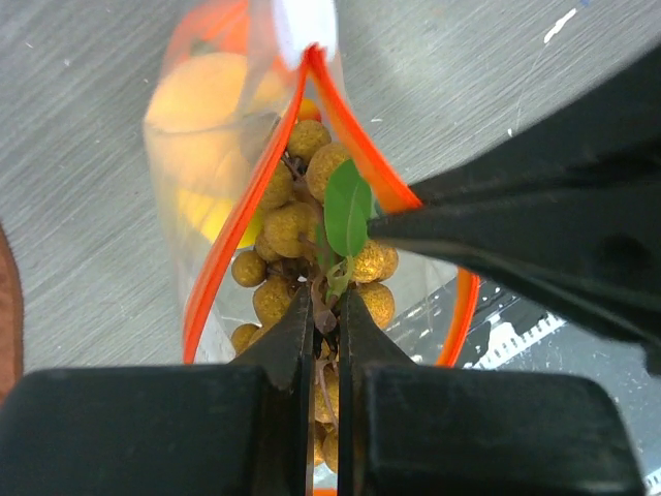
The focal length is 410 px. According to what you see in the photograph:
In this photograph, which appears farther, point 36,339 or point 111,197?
point 36,339

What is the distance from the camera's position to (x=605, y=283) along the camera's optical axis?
0.067m

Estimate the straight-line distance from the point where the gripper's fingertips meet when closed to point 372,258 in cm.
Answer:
2.5

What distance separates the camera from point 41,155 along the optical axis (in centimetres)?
31.2

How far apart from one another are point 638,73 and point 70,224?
0.379 m

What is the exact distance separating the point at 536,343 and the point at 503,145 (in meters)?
0.436

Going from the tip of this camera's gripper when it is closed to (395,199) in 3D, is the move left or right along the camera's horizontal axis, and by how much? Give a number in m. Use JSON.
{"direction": "right", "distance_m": 0.020}

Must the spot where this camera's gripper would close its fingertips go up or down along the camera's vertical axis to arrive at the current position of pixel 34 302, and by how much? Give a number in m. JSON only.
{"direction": "down", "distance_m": 0.030}

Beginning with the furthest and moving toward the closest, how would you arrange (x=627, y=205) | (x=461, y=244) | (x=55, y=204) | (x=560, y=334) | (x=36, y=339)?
1. (x=560, y=334)
2. (x=36, y=339)
3. (x=55, y=204)
4. (x=461, y=244)
5. (x=627, y=205)

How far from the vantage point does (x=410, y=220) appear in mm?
111

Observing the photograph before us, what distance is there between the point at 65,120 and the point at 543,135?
34.1cm

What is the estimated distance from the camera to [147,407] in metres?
0.032

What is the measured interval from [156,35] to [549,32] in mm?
316

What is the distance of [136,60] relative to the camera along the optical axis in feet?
0.979

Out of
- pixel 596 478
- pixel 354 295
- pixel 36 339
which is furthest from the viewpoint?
pixel 36 339

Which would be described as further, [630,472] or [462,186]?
[462,186]

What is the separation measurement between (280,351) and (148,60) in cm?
29.5

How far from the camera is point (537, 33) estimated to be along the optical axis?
33.5 cm

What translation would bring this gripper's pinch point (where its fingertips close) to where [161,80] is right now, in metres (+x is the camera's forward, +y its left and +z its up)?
(0.154, 0.126, 0.145)

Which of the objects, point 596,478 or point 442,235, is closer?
point 596,478

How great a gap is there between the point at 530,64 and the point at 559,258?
33.8 centimetres

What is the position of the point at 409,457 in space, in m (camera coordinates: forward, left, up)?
(0.030, -0.006, -0.016)

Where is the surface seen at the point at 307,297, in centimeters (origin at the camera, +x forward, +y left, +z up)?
(13.5, 0.8, -1.6)

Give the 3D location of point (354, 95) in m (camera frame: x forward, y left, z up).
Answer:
(0.332, -0.020, 0.126)

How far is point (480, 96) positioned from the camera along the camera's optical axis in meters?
0.347

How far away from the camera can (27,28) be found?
0.281 metres

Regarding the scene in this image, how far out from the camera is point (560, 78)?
352 millimetres
